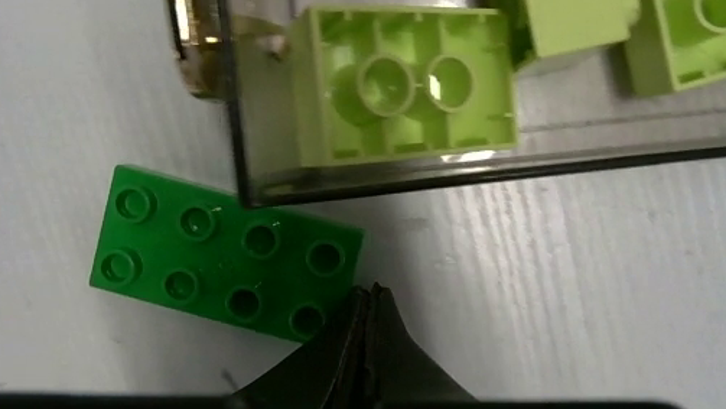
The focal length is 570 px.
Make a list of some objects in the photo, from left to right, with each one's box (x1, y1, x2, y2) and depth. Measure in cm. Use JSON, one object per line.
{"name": "dark green toy brick", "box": [89, 166, 364, 341], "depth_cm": 13.9}
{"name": "light green toy brick", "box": [290, 6, 517, 166], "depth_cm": 12.3}

